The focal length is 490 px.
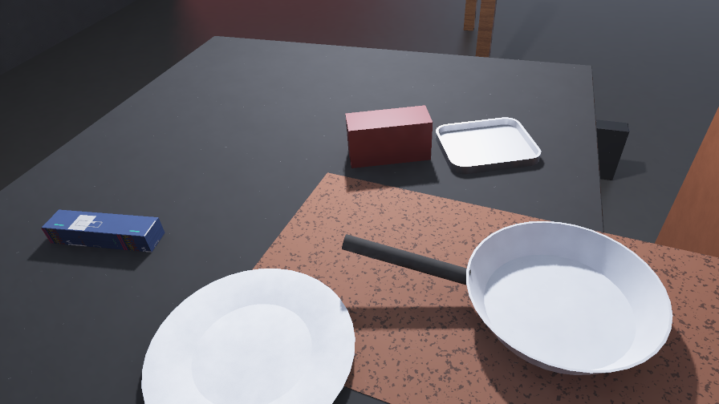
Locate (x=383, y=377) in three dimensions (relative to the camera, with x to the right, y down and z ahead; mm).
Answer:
(28, 208, 577)

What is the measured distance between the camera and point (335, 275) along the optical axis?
704 millimetres

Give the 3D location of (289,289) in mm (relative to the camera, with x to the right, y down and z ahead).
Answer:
(-97, 121, 674)

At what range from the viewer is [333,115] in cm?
105.6

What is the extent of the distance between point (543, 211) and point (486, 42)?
2.040 metres

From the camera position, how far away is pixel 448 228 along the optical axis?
767mm

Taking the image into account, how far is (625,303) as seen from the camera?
2.083 ft

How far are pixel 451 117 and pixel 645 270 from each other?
0.509 m

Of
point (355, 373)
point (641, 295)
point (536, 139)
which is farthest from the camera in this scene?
point (536, 139)

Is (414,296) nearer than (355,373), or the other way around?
(355,373)

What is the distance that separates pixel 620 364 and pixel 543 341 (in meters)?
0.085

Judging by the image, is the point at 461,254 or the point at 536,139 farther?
the point at 536,139

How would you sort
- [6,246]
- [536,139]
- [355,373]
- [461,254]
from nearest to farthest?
[355,373] → [461,254] → [6,246] → [536,139]

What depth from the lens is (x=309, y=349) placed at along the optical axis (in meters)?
0.608

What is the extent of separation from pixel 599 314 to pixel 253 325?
44.4cm

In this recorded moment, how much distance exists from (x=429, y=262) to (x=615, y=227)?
5.635ft

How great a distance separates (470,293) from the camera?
0.609 metres

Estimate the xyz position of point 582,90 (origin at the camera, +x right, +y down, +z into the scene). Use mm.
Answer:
(494, -246, 1081)

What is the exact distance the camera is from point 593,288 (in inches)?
25.85

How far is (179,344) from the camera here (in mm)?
616

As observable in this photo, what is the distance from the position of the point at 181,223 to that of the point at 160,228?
0.038 m

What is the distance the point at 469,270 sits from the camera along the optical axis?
2.099 ft
